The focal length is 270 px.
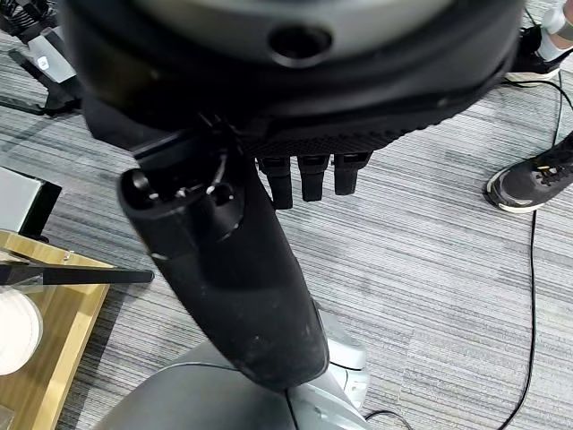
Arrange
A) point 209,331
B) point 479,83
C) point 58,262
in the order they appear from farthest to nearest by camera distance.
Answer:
point 58,262, point 209,331, point 479,83

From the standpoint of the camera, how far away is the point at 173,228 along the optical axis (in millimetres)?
61

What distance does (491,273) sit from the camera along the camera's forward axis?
22.77 inches

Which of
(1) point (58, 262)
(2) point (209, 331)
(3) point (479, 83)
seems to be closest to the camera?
(3) point (479, 83)

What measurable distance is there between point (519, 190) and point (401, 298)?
0.342m

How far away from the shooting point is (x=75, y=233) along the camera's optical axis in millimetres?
654

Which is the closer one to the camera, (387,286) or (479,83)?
(479,83)

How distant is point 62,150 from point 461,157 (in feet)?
3.260

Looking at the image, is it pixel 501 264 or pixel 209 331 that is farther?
pixel 501 264

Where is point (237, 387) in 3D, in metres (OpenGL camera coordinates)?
(-0.019, -0.065, -0.107)

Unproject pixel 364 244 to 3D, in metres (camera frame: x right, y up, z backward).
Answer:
(0.178, -0.049, -0.609)

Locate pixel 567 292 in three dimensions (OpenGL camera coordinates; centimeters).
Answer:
(58.9, -14.8, -56.0)

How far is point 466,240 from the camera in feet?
1.956

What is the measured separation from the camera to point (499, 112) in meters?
0.654

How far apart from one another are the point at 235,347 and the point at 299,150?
64mm

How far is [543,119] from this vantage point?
2.107 feet

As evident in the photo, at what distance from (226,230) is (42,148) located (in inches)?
36.17

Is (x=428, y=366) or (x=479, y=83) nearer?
(x=479, y=83)

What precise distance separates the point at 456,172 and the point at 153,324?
2.516 feet

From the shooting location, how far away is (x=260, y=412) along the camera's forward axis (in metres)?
0.097

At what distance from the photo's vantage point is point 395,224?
2.014ft

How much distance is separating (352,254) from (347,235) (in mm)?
45

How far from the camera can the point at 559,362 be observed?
0.534 meters
